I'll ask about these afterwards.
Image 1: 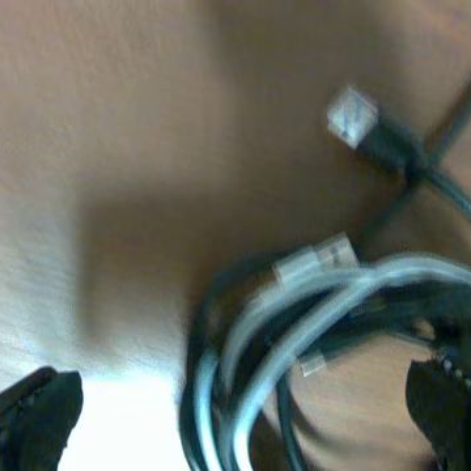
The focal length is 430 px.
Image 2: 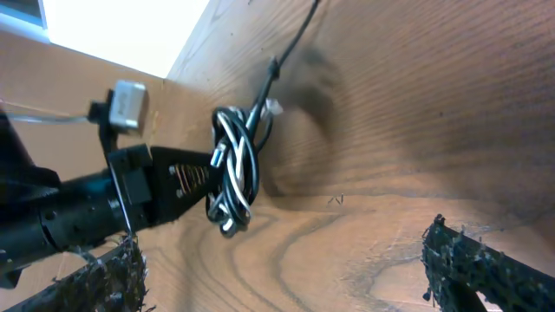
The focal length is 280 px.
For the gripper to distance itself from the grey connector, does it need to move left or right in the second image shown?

right

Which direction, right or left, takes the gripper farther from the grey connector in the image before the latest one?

left

